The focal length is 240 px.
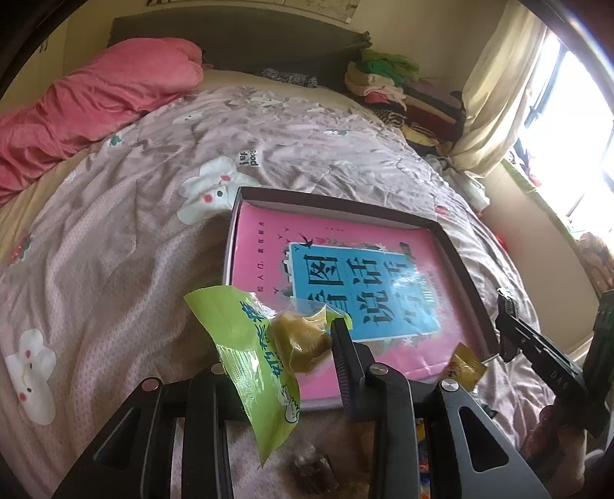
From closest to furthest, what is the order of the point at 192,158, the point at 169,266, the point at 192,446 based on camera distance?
1. the point at 192,446
2. the point at 169,266
3. the point at 192,158

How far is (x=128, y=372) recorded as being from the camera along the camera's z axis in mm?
119

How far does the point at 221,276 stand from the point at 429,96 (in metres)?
1.931

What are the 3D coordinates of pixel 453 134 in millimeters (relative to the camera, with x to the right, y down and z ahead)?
(1172, -989, 1354)

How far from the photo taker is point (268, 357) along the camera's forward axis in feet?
0.283

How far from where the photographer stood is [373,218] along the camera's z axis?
31.2 centimetres

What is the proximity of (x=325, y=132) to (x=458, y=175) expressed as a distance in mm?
1127

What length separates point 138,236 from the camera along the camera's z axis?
199mm

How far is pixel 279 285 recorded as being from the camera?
219 mm

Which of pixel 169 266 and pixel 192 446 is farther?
pixel 169 266

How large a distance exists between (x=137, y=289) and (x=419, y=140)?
1.807 meters

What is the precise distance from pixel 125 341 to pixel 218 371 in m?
0.121

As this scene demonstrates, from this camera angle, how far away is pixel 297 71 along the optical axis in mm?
1362

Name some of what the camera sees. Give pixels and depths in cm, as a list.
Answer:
- green snack packet (260,357): 8.3 cm
- shallow box (457,264): 28.7 cm
- bed (114,246): 18.3 cm

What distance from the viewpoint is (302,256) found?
0.249 m

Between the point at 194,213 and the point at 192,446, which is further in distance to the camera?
the point at 194,213

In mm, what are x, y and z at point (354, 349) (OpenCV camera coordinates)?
(21, 34, 87)

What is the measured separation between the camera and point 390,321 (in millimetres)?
222
